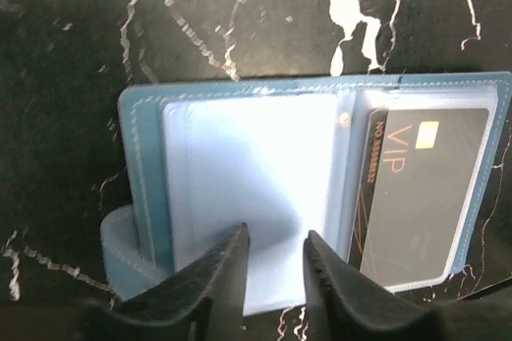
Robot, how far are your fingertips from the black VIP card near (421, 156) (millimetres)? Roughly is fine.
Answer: 69
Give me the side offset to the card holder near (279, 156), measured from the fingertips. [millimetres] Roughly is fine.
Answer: right 2
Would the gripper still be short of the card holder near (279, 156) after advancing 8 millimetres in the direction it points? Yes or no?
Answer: Yes.
